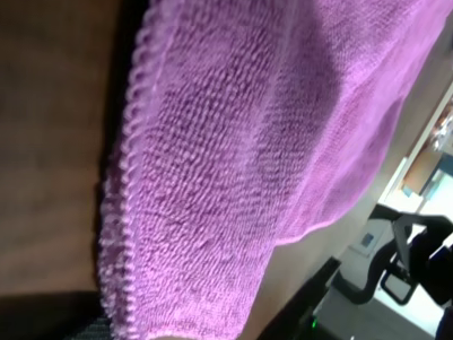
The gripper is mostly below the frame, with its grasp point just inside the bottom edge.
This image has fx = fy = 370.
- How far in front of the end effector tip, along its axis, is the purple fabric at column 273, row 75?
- 2.4 cm
